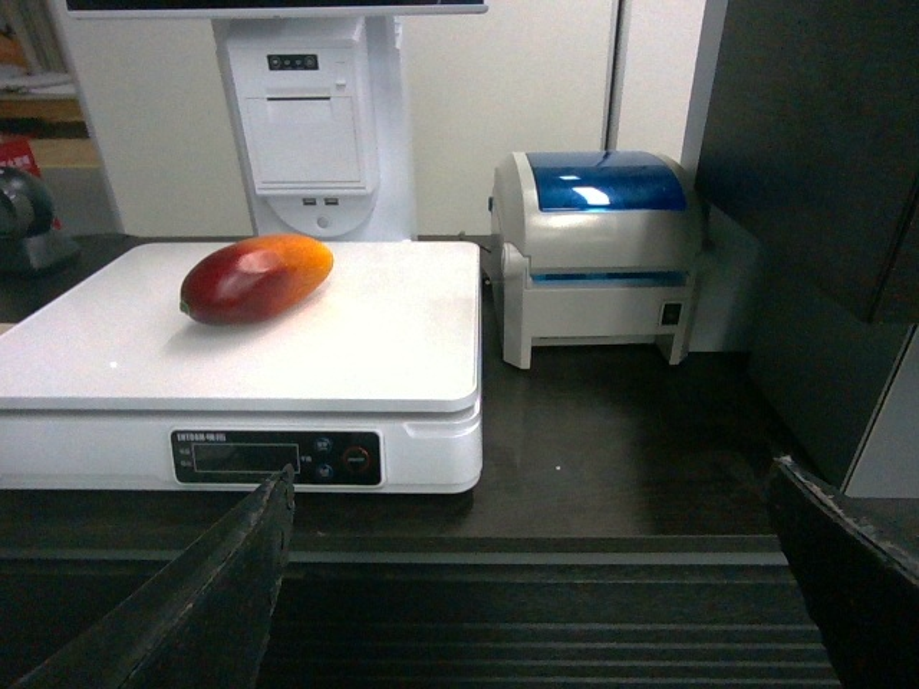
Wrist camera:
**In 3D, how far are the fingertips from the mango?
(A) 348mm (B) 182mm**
A

